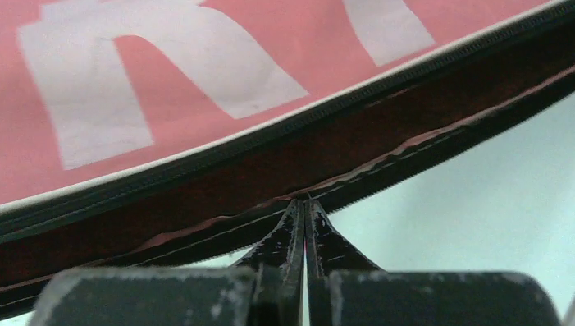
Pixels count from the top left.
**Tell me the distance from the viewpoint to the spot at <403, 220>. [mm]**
279 mm

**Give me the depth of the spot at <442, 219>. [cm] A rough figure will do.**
28 cm

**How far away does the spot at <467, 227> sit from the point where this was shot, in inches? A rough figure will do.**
11 in

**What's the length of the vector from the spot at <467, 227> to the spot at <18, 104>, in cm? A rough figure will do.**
32 cm

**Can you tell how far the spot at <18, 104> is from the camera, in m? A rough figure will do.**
0.20 m

